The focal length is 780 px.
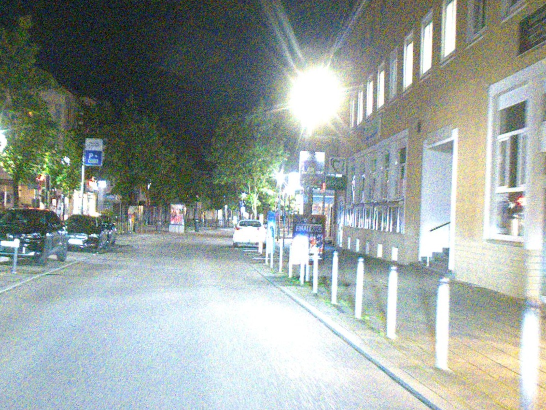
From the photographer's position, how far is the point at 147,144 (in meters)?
57.6

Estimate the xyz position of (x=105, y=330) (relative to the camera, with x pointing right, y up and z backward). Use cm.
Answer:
(-220, -158, -1010)

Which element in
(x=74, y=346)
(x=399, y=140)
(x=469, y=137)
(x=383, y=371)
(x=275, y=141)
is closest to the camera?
(x=383, y=371)

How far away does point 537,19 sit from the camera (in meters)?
15.5

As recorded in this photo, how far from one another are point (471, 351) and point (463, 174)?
456 inches

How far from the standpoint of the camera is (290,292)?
1644 cm

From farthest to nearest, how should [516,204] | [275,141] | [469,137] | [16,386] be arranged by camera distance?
[275,141] → [469,137] → [516,204] → [16,386]

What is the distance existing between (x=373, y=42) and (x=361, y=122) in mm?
4230

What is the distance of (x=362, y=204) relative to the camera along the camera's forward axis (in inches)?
1424

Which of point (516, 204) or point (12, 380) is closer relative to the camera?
point (12, 380)

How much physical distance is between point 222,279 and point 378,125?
14795mm

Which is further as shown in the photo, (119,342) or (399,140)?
(399,140)

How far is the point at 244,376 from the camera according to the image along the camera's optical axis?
7541 mm

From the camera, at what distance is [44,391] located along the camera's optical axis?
21.5 ft

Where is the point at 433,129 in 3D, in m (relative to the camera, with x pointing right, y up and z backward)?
(4.77, 2.14, -23.81)

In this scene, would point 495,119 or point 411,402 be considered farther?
point 495,119

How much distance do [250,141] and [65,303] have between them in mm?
47770

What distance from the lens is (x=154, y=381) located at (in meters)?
7.09

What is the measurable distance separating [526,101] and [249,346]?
9.78 m

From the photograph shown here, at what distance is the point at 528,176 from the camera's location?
16.0 meters

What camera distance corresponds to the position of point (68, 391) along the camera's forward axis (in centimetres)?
652

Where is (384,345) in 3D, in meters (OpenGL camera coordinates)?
(1.33, -1.62, -9.54)

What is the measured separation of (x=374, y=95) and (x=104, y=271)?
701 inches
